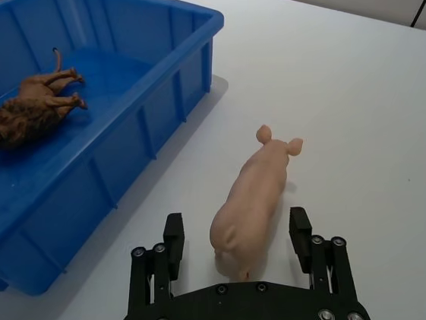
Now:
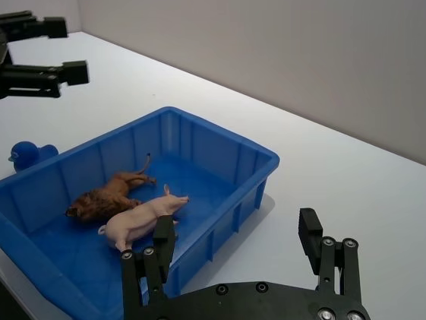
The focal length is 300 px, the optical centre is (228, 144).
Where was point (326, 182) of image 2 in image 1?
[288, 53]
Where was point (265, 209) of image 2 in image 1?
[217, 92]
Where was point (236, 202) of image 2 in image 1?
[170, 69]
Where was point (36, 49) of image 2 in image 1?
out of view
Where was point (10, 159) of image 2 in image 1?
out of view
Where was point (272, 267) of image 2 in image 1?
[234, 152]
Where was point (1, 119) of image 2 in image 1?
out of view
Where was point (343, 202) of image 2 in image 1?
[310, 71]
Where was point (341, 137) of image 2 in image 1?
[299, 5]
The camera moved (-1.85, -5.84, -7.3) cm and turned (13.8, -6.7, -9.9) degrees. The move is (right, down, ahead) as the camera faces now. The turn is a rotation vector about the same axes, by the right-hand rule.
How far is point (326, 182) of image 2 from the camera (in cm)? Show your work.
Same point in image 1: (288, 53)
Lens distortion: small
Corrected for the turn = (288, 53) rotated by (-13.8, 6.7, 9.9) degrees = (331, 140)
Parallax in y = 140 − 182 = -42 px
Pixels from centre = 140 − 144 = -4 px
Depth = (focal length × move down − pixels from centre × move ahead) ÷ parallax = (300 × (-5.84) − (-4) × (-7.3)) ÷ (-42) = (-1752 − 29.2) ÷ (-42) = -1781.2 ÷ (-42) = 42.4 cm
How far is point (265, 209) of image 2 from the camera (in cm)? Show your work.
Same point in image 1: (217, 92)
Lens distortion: small
Corrected for the turn = (217, 92) rotated by (-13.8, 6.7, 9.9) degrees = (255, 166)
Parallax in y = 166 − 209 = -43 px
Pixels from centre = 166 − 144 = 22 px
Depth = (focal length × move down − pixels from centre × move ahead) ÷ parallax = (300 × (-5.84) − 22 × (-7.3)) ÷ (-43) = (-1752 − (-160.6)) ÷ (-43) = -1591.4 ÷ (-43) = 37.0 cm
